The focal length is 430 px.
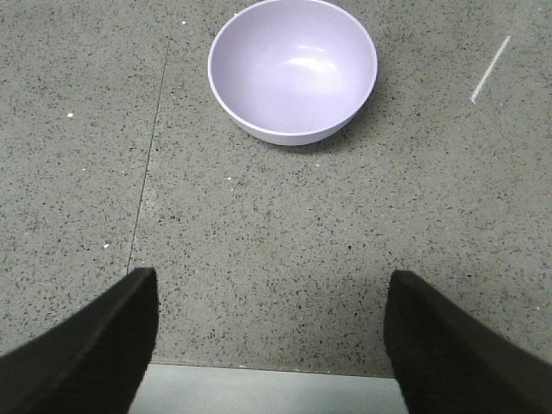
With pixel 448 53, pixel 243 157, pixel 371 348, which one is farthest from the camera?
pixel 448 53

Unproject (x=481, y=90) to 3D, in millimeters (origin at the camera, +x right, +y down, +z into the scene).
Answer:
(185, -94, 393)

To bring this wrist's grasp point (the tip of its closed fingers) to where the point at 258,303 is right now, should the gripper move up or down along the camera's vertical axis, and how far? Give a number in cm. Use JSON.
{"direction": "down", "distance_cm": 5.4}

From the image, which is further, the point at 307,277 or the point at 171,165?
the point at 171,165

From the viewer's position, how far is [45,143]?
1.272 feet

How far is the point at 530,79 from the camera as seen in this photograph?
395 millimetres

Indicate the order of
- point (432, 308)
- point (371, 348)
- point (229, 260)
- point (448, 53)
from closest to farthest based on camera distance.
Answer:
point (432, 308)
point (371, 348)
point (229, 260)
point (448, 53)

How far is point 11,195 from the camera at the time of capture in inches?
14.56

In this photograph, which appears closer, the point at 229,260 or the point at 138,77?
the point at 229,260

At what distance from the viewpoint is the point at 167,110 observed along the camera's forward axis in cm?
39.6

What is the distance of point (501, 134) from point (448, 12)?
0.462 feet

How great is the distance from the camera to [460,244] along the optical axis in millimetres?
340

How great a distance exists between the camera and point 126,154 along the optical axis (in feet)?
1.248

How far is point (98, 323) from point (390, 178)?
0.309 meters

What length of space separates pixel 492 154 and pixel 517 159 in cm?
2.1

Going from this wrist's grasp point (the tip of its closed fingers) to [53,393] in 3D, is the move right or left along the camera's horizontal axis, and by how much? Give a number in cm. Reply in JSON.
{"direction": "left", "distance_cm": 3.4}

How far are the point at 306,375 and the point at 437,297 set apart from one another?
23.1 cm

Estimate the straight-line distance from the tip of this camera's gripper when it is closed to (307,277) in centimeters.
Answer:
21.7

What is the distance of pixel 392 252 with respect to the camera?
1.112 feet

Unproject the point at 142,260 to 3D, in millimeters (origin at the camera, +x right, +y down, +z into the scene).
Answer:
(-108, 54, 344)

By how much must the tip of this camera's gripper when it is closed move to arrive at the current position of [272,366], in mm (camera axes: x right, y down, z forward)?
(-4, 95, 191)

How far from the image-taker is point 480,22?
1.386 ft

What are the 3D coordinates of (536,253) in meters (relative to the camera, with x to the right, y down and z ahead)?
(0.200, 0.046, 0.335)

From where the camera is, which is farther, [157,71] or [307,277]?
[157,71]

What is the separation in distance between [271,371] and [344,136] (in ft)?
0.658

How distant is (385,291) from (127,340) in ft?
0.859

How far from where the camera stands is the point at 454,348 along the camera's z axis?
0.083 metres
